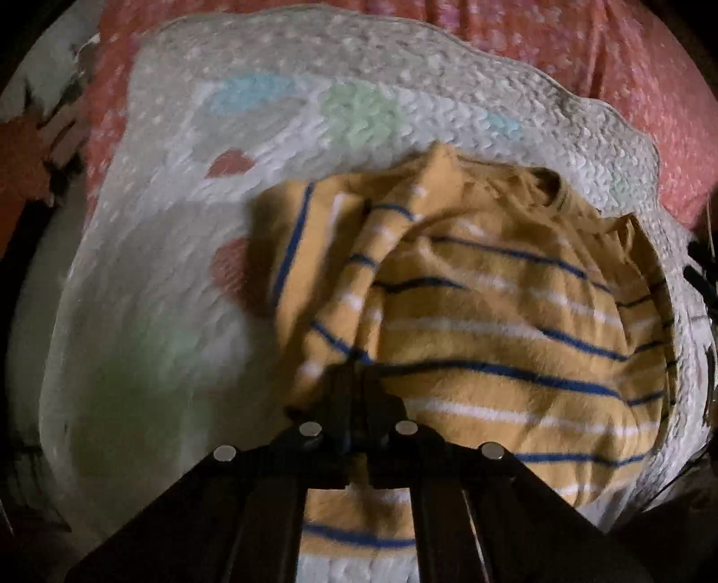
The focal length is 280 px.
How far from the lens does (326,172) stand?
8.32 inches

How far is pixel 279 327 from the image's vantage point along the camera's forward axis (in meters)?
0.133

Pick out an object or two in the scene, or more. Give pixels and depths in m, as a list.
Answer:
- quilted mat (157, 292): 0.150 m
- small yellow shirt (494, 314): 0.119 m

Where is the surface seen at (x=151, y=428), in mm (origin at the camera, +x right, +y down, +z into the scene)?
(-125, 77, 121)

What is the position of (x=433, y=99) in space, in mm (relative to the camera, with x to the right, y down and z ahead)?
(83, -218, 230)

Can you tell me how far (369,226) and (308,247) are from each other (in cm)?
3.6

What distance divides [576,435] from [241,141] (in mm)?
340

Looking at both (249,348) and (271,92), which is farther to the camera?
(271,92)

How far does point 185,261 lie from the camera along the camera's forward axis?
0.161m

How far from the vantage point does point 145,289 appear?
0.502ft

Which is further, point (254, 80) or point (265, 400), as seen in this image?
point (254, 80)

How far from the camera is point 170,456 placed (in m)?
0.116

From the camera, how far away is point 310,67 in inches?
8.11

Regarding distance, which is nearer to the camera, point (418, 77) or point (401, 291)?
point (401, 291)

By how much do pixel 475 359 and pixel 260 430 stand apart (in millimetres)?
112

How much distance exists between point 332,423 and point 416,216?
0.413 ft

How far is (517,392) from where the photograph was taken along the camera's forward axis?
0.355ft

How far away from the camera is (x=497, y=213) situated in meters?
0.169
